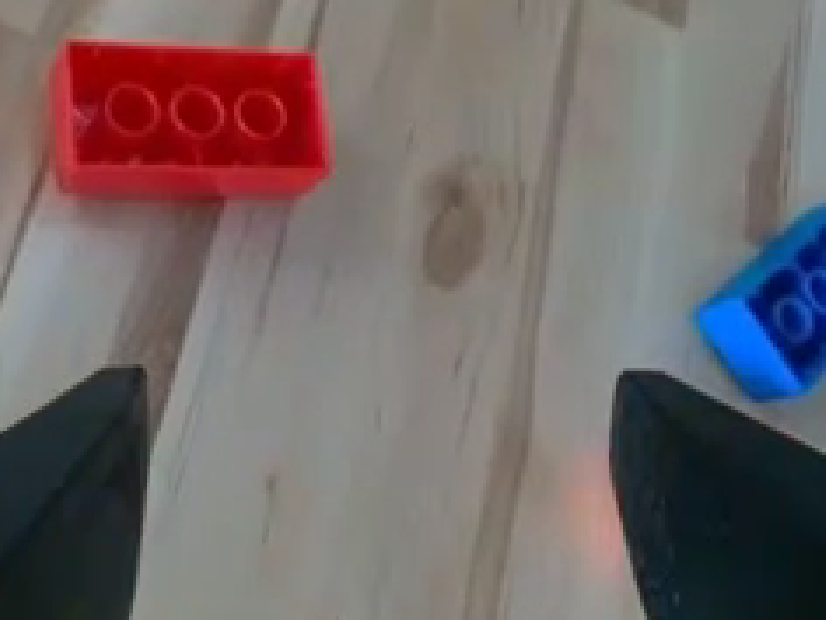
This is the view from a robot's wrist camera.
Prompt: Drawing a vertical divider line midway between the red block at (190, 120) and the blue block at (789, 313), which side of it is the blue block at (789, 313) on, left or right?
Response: Right.

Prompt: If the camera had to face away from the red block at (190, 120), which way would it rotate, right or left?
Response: Right.

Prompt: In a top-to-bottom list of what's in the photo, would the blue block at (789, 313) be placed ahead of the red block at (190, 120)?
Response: No.

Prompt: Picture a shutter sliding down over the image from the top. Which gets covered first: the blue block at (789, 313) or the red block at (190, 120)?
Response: The red block.

